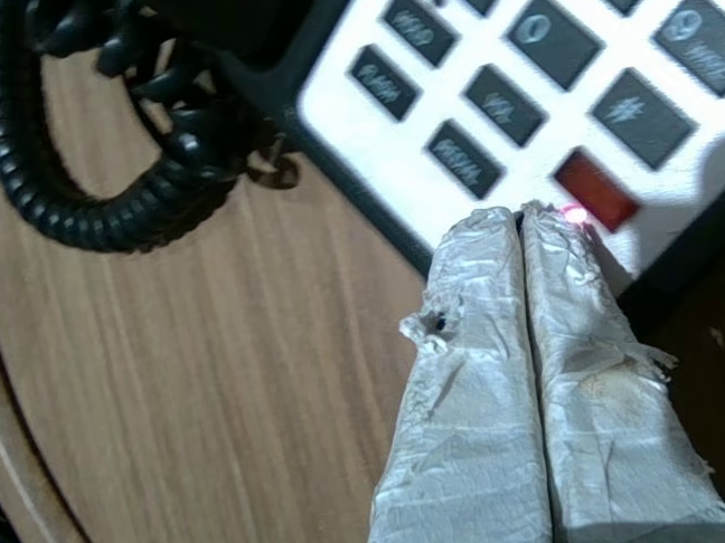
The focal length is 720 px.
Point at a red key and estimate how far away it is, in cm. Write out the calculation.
Location: (596, 189)
Edges: (564, 163), (626, 219)
Apparent size = √((626 - 564)² + (219 - 163)²) = 84 px
True size ≈ 1.5 cm
Depth = focal length × true size / apparent size = 720 × 1.5 / 84 = 12.9 cm
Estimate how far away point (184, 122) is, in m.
0.162
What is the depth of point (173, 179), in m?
0.179
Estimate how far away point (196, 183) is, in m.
0.179
